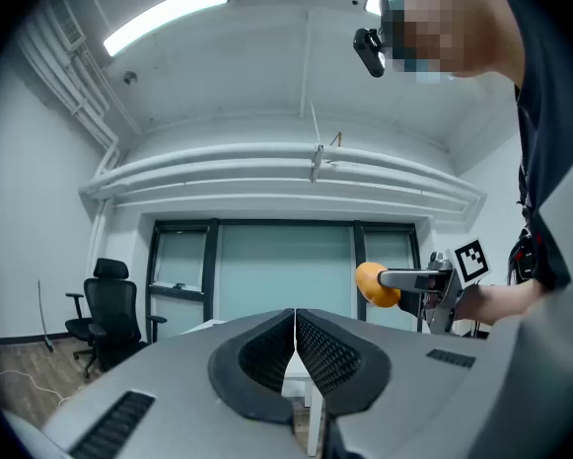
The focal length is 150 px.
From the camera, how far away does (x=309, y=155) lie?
1.051 meters

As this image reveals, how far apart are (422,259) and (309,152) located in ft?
6.573

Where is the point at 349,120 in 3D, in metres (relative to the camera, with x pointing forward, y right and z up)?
(1.789, 0.890, 1.585)

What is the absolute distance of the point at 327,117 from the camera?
5.838 feet

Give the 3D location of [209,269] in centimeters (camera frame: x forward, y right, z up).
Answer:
(155.4, -87.3, -45.0)

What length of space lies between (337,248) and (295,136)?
1476 mm

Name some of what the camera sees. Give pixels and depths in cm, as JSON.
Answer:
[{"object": "food", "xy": [374, 283], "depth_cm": 21.8}]

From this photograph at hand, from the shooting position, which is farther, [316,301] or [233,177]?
[316,301]

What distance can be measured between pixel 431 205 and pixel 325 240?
1615 millimetres

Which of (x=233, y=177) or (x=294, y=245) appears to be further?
(x=294, y=245)

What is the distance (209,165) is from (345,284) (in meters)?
1.892

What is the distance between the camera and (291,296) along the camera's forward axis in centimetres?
156.7

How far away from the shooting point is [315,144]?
102.4cm

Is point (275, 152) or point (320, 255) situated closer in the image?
point (275, 152)

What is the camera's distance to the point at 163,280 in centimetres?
159.0

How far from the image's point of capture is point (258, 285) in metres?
1.601

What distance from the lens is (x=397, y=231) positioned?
1.746m

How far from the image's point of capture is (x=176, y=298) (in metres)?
1.520
